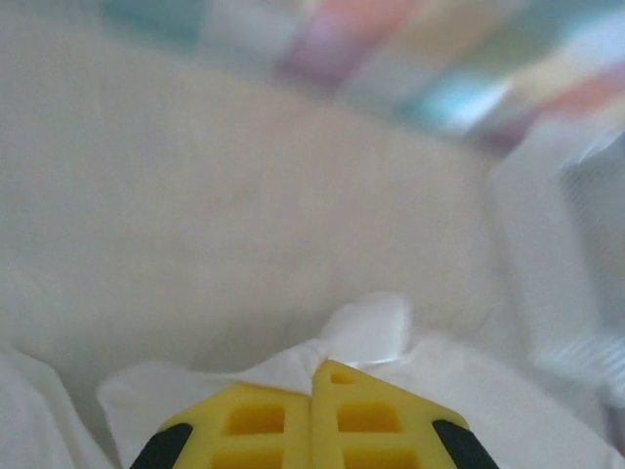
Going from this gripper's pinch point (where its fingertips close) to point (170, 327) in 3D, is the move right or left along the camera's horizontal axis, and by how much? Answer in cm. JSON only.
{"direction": "left", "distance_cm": 11.4}

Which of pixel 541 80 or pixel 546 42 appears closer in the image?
pixel 546 42

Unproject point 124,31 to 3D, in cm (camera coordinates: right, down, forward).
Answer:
(-17.3, -19.3, 35.9)

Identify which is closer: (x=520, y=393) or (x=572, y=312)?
(x=520, y=393)

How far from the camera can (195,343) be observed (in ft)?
1.06

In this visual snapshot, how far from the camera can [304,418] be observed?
0.07 metres

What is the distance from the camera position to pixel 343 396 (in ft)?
0.24

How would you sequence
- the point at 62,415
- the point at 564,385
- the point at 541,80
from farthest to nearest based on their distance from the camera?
the point at 564,385 → the point at 541,80 → the point at 62,415

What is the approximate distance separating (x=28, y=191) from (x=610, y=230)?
76.0 cm

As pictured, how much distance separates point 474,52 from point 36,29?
42.1 centimetres

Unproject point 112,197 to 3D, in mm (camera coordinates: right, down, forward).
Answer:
(-162, -32, 318)

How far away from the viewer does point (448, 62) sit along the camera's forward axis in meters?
0.43

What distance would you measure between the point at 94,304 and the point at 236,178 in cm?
16.7

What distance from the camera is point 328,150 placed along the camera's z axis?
0.44 m

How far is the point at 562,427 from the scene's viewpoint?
0.51 meters

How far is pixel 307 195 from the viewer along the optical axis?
0.41 metres

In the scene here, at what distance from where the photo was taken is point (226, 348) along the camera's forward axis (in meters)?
0.33

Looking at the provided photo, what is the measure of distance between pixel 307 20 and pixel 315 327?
29.8 cm

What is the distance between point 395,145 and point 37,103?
1.248 feet

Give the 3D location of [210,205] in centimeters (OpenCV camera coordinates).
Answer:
(-9.0, -2.8, 35.7)

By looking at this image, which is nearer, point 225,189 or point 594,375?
point 225,189

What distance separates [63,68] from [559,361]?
0.63 metres

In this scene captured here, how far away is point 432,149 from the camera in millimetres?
526

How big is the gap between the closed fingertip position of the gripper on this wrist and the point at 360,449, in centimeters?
3.5

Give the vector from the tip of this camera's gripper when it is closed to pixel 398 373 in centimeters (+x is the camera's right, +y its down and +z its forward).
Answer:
(9.7, 11.2, 31.4)

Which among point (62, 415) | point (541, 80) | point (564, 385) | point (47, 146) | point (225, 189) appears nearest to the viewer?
point (62, 415)

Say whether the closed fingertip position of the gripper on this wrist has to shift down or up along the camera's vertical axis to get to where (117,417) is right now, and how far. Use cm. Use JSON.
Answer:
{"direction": "down", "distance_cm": 10.0}
